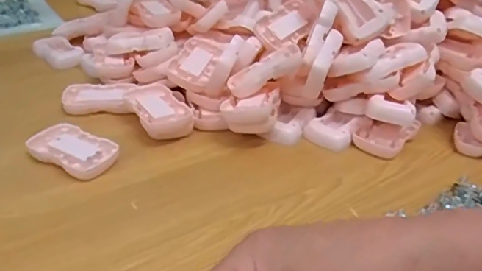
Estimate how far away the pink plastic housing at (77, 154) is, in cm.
48.1
